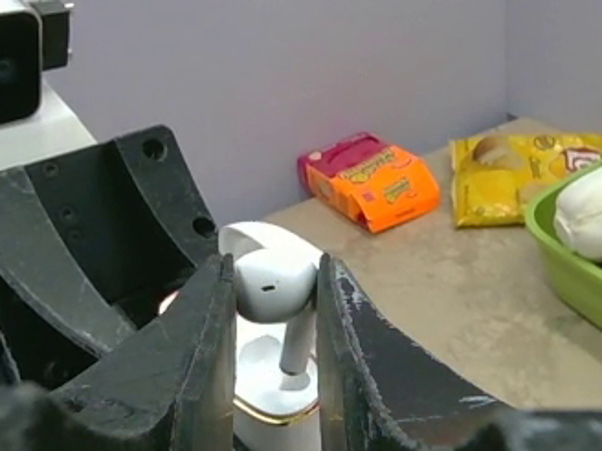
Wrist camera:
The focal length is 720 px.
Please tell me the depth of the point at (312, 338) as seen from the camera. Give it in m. About 0.156 meters
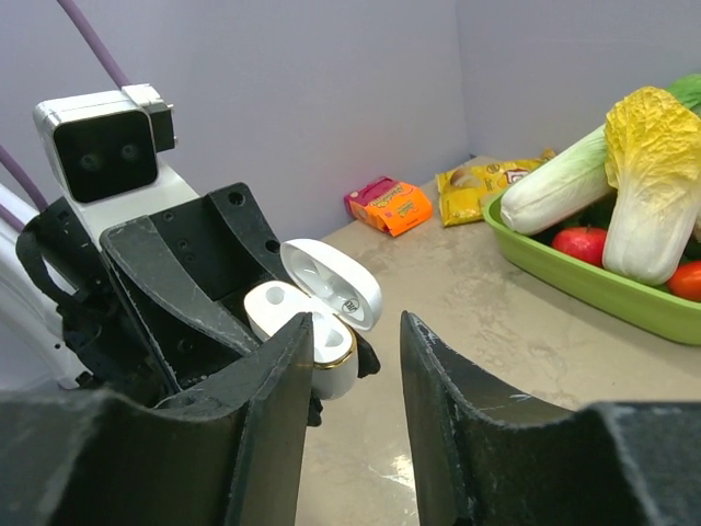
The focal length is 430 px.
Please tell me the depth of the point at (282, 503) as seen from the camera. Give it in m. About 0.093 meters
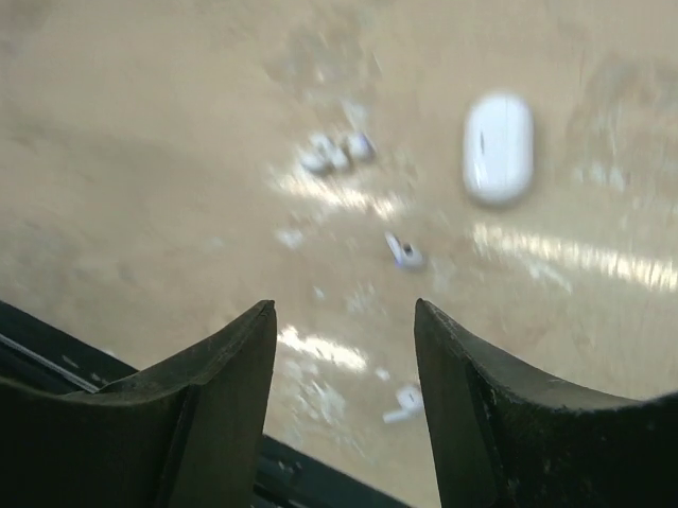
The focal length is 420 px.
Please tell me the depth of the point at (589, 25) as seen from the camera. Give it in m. About 0.249 meters
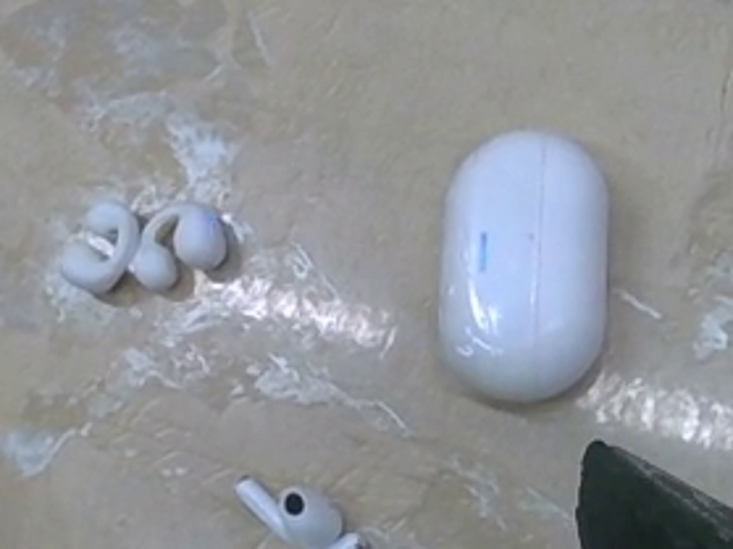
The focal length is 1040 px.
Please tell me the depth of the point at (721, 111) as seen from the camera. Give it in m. About 0.271 meters
